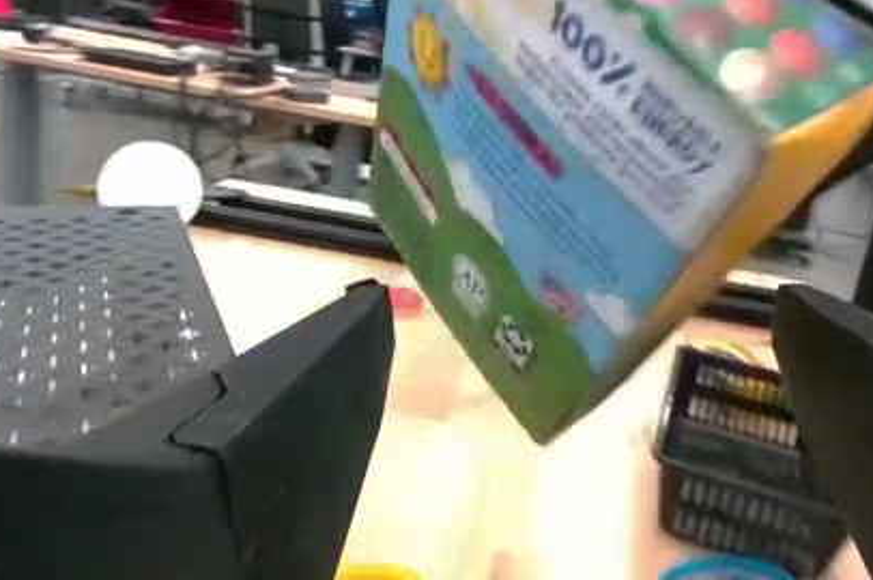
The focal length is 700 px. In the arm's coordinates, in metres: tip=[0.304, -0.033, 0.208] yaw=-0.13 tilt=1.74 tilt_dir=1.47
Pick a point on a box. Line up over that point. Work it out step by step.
Box: at (618, 97)
Spot straight below the gripper: (590, 321)
Error right in the image ≈ -0.004 m
Error up in the image ≈ -0.015 m, ignoring height (the point only appears above the landing spot because of the viewpoint)
Image right, in the arm's axes = (cos(yaw), sin(yaw)) = (cos(-0.13), sin(-0.13)) = (0.992, -0.130)
Image up, in the arm's axes = (-sin(yaw), cos(yaw)) = (0.130, 0.992)
Move = error right * image right + error up * image up = -0.004 * (0.992, -0.130) + (-0.015) * (0.130, 0.992) = (-0.006, -0.014) m
Target = tip + move = (0.304, -0.033) + (-0.006, -0.014) = (0.298, -0.047) m
Length of the move = sqrt((-0.006)^2 + (-0.014)^2) = 0.015 m
Lined up before moving (within 0.02 m)? 0.015 < 0.02, so yes
